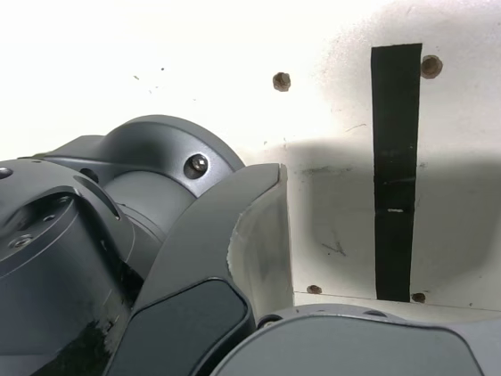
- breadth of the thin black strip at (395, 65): 0.019 m
